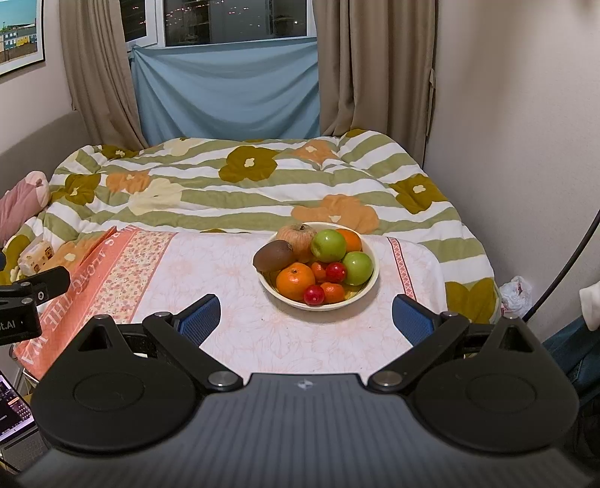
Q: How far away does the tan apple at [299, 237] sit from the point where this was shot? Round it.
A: 17 inches
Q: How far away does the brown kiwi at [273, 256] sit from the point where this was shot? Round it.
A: 16 inches
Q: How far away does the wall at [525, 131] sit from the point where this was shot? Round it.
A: 27 inches
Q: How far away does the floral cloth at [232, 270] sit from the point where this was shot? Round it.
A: 19 inches
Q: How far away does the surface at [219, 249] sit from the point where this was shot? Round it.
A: 20 inches
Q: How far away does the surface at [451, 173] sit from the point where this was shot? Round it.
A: 48 inches
